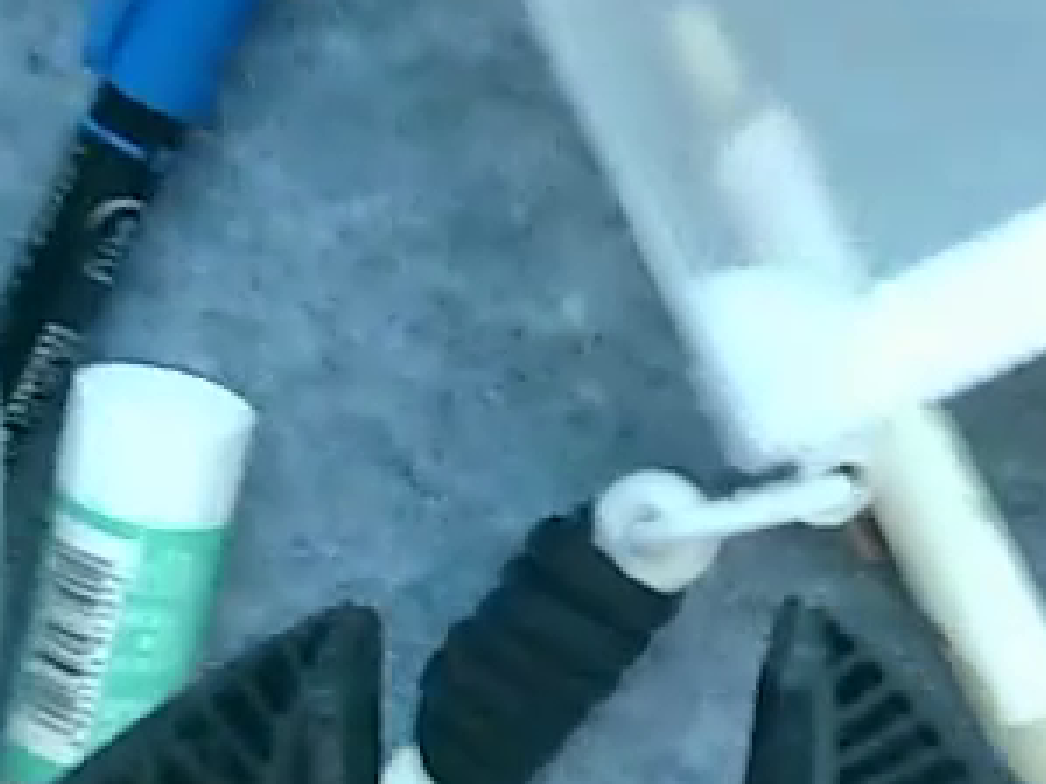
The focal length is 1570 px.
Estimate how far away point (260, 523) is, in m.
0.186
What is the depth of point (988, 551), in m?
0.154
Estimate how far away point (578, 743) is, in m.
0.177
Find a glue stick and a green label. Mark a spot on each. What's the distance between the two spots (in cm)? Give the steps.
Glue stick: pixel (155, 439), depth ≈ 17.2 cm
Green label: pixel (124, 589), depth ≈ 17.3 cm
Difference in the image plane ≈ 1.7 cm
Depth difference = 17.3 - 17.2 = 0.1 cm
Distance = √(difference in the image plane² + depth difference²) = √(1.7² + 0.1²) = 1.7 cm
